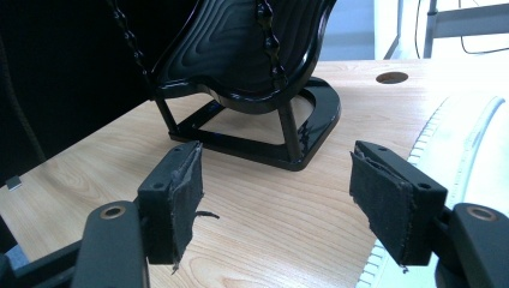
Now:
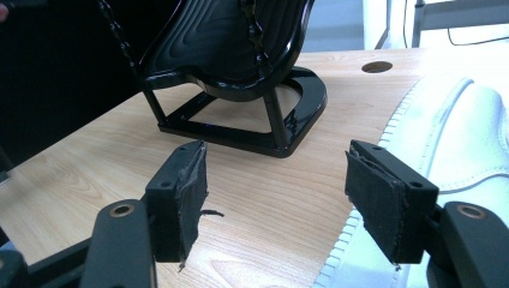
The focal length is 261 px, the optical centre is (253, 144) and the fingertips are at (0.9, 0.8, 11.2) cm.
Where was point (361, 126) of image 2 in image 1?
[377, 140]
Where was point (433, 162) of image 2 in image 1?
[471, 178]
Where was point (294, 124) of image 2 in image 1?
[307, 135]
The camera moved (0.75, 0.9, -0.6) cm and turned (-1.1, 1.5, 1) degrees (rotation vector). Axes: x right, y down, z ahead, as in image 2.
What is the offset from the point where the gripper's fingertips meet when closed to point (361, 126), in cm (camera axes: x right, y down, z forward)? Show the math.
Match in image 1: (377, 140)
Lens distortion: small
Corrected for the turn = (377, 140) rotated by (1.1, -1.5, -1) degrees = (369, 133)
Parallax in x = 369 - 361 = 8 px, too small to triangulate
Estimated depth ~ 33.4 cm
Right of the camera ~ 14.0 cm
Down from the camera ~ -2.3 cm
From the fingertips = (right, down, depth) - fingertips = (14.0, -2.3, 33.4) - (0.9, 0.8, 11.2) = (13.1, -3.1, 22.2) cm
If I closed now, would that point be between the fingertips? no
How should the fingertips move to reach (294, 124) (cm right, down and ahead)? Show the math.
Match in image 1: (307, 135)
Lens distortion: small
Corrected for the turn = (307, 135) rotated by (1.1, -1.5, -1) degrees = (300, 129)
Parallax in x = 300 - 294 = 6 px, too small to triangulate
Estimated depth ~ 35.6 cm
Right of the camera = (x - centre x) * depth / focal length = (294 - 253) * 35.6 / 261 = 5.6 cm
Down from the camera = (y - centre y) * depth / focal length = (124 - 144) * 35.6 / 261 = -2.7 cm
From the fingertips = (right, down, depth) - fingertips = (5.6, -2.7, 35.6) - (0.9, 0.8, 11.2) = (4.7, -3.5, 24.4) cm
If I closed now, would that point be between the fingertips? no
